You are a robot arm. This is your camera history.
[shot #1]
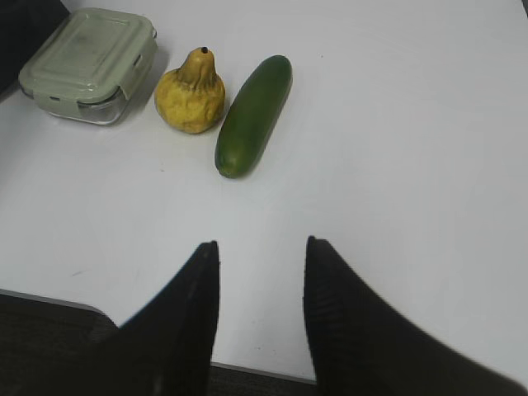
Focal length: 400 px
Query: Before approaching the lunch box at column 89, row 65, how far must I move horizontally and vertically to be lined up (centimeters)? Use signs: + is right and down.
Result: [-16.4, -1.2]
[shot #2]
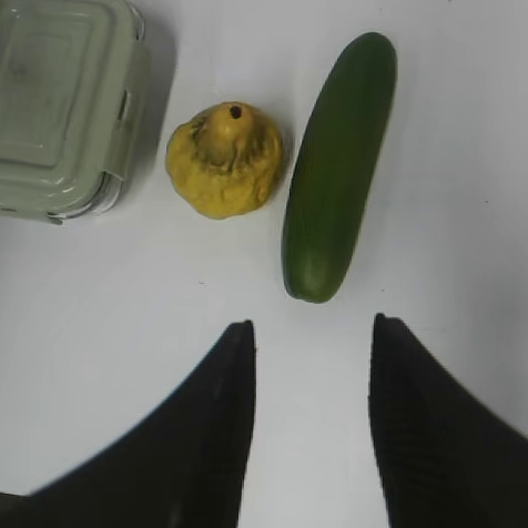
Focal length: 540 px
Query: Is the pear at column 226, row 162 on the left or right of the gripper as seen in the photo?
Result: left
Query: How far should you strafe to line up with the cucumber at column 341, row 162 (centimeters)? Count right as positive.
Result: +2.1
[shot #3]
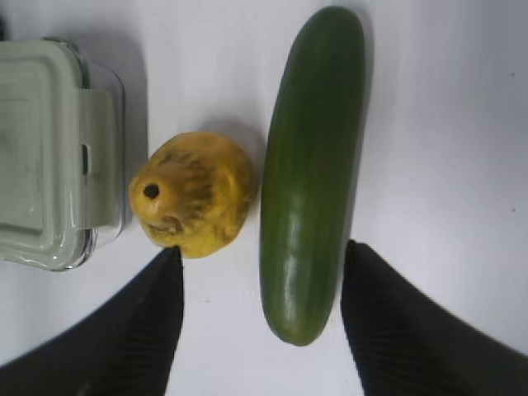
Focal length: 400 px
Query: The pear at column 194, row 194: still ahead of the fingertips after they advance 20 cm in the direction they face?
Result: no
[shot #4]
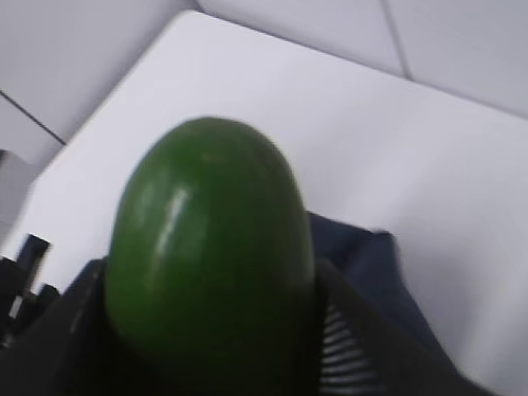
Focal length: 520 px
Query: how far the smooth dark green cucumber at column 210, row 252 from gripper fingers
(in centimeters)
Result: 3.7
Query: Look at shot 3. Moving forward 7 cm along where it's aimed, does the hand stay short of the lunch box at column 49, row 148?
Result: yes
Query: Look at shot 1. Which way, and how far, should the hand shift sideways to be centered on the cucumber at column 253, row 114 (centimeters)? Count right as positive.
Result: -0.3
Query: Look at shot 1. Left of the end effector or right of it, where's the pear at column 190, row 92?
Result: left
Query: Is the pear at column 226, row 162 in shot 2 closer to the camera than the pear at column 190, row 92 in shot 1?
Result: yes
